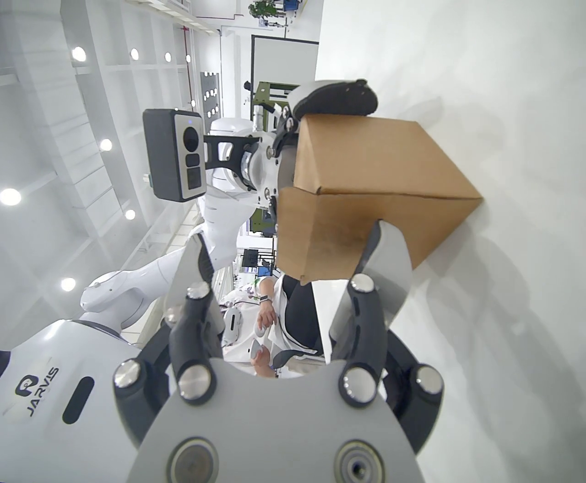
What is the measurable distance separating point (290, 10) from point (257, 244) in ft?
16.612

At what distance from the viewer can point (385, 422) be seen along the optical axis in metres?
0.048

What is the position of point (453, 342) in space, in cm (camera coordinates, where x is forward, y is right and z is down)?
(10.8, 8.6, 6.0)

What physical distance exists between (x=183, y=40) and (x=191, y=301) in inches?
318.15

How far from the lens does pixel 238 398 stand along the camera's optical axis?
5.3 cm

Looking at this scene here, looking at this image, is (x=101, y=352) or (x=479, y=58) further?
(x=101, y=352)

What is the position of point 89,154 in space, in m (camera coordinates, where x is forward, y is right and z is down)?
(3.979, -3.914, -1.429)

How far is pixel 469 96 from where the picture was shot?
0.102 m

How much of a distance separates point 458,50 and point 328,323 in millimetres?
370

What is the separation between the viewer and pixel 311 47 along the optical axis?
4.075ft

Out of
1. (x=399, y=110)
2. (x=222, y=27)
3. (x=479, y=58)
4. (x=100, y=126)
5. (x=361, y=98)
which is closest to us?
(x=479, y=58)

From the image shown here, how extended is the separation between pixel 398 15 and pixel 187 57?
7865 mm

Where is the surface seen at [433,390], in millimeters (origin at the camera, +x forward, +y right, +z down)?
(62, 44, 50)

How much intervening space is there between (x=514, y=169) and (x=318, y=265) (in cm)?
10.2

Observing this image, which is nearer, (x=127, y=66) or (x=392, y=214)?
(x=392, y=214)

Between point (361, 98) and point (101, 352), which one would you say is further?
point (101, 352)

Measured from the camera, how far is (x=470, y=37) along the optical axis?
0.320 ft

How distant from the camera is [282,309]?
94.8 centimetres

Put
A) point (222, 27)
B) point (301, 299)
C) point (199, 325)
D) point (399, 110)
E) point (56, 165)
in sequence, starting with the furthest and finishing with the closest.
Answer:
1. point (222, 27)
2. point (56, 165)
3. point (301, 299)
4. point (399, 110)
5. point (199, 325)

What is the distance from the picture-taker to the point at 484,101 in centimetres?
9.3

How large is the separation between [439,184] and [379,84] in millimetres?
146

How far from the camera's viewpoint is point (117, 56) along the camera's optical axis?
401.9 centimetres

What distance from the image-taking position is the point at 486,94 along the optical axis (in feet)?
0.301
